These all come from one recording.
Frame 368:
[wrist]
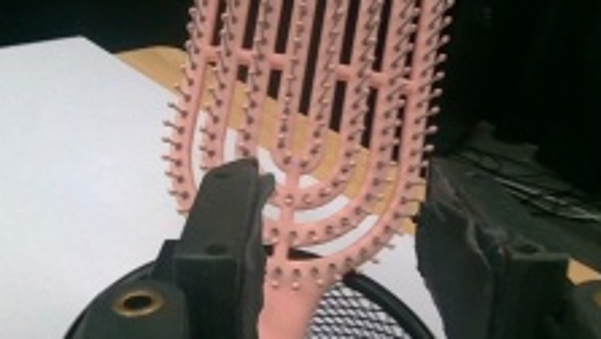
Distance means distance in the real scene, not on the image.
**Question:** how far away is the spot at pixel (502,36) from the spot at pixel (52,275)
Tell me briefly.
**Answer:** They're about 6.3 feet apart.

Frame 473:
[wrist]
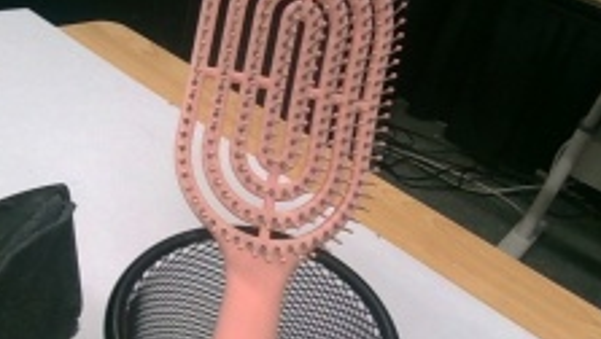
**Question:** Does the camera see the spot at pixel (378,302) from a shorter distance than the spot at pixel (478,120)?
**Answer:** Yep

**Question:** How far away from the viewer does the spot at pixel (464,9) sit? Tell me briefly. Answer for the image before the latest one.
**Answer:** I'd say 4.7 feet.

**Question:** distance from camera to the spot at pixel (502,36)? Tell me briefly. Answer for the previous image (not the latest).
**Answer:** 6.4 feet.

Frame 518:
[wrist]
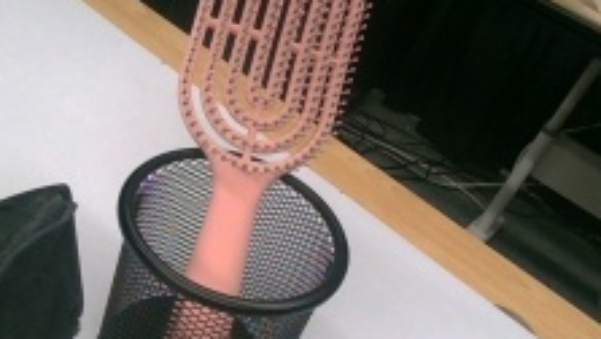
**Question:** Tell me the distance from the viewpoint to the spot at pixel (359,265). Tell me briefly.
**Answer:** Close to 1.3 feet.

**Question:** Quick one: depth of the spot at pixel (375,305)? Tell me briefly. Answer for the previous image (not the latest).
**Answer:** I'd estimate 0.6 feet.

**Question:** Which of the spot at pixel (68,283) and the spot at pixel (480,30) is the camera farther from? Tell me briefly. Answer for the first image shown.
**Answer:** Farther: the spot at pixel (480,30)

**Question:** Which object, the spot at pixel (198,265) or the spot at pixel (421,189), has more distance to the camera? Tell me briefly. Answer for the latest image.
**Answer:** The spot at pixel (421,189) is the more distant one.

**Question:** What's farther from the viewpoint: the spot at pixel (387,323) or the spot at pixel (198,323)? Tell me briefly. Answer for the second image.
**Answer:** The spot at pixel (198,323) is the more distant one.

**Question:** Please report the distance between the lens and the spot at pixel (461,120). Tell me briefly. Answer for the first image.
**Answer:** Maybe 6.3 feet.

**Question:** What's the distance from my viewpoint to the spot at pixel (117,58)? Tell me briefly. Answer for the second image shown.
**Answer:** Around 1.8 feet.

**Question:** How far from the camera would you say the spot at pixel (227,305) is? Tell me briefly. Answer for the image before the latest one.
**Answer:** Maybe 0.6 feet.

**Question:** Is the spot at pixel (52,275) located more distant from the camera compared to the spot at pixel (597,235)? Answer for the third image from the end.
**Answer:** Nope

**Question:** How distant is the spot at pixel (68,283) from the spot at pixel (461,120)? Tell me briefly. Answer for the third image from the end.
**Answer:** I get 5.8 feet.

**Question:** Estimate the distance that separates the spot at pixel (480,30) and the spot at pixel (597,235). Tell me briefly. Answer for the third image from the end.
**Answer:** My estimate is 2.4 feet.

